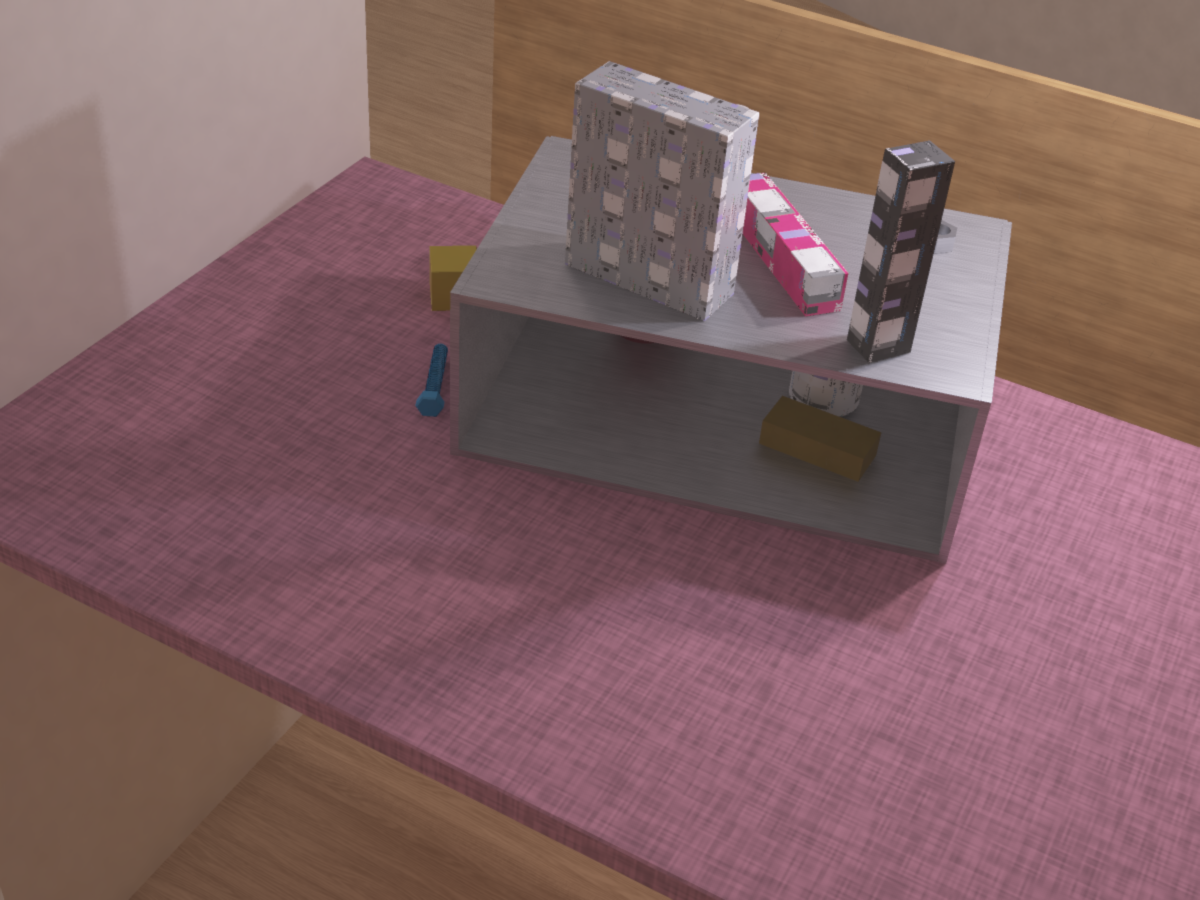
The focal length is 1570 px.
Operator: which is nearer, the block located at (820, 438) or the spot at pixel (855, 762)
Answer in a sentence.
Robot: The spot at pixel (855, 762) is closest.
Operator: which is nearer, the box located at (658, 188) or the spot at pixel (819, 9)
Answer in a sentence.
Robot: The box located at (658, 188) is closest.
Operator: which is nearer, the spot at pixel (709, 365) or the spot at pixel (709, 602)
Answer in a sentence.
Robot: The spot at pixel (709, 602) is closest.
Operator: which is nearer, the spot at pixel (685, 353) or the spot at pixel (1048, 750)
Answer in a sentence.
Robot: The spot at pixel (1048, 750) is closest.
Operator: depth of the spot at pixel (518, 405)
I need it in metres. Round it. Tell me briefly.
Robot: Around 1.6 metres.
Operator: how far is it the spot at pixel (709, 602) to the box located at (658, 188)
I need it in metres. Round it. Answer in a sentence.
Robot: I'd say 0.4 metres.
